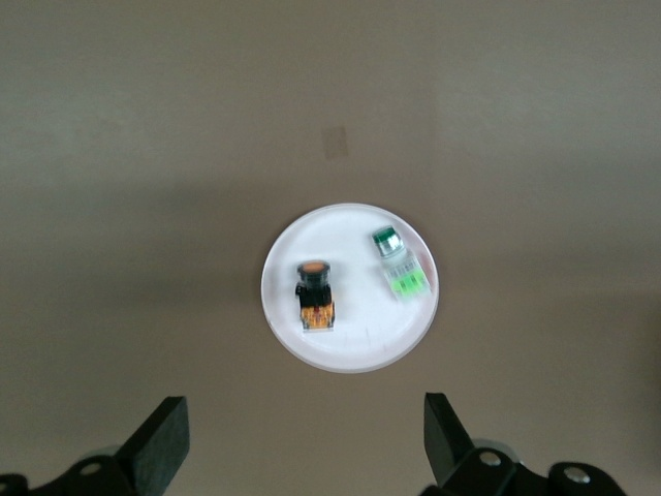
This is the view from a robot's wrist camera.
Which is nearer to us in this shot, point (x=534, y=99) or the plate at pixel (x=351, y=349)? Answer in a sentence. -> Pretty sure it's point (x=534, y=99).
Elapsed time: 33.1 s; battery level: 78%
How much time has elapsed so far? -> 33.1 s
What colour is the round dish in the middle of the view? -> White
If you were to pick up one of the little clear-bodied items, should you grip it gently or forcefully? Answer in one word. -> Gently
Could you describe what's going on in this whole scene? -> Two small push-button-like components, one with an orange top and one with a green top, rest on a round dish. The dish sits on a plain brownish-grey surface with a small faint square mark above it. Two dark gripper fingers reach in from the bottom corners.
